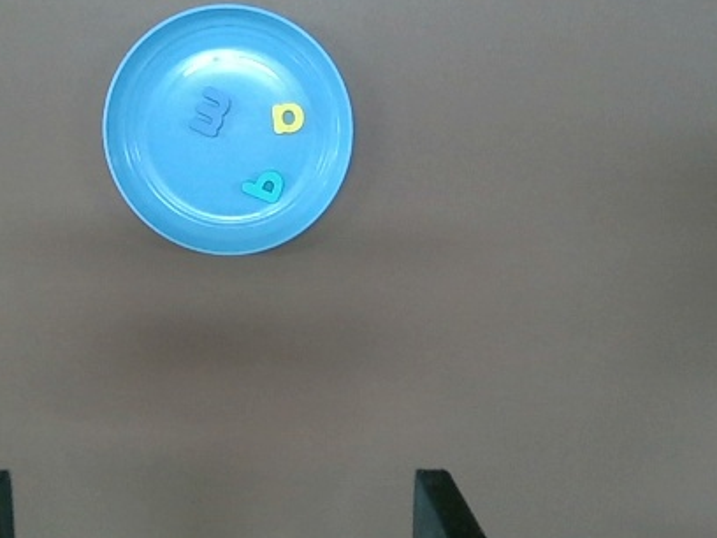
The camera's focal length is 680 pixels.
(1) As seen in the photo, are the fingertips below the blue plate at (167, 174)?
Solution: yes
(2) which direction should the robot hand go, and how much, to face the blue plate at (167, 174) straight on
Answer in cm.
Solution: 7 left / 7 up
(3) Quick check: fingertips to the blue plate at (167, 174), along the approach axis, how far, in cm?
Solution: 41
